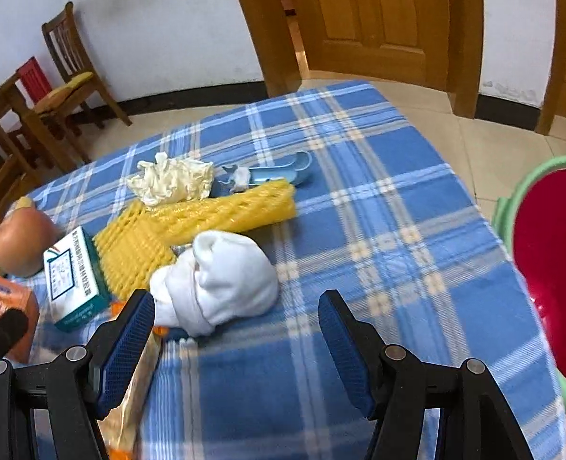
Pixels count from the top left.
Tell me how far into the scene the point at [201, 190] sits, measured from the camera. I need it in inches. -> Close to 8.7 in.
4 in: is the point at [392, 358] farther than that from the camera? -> nope
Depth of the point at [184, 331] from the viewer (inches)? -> 5.9 in.
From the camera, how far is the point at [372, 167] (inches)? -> Looks like 8.9 in.
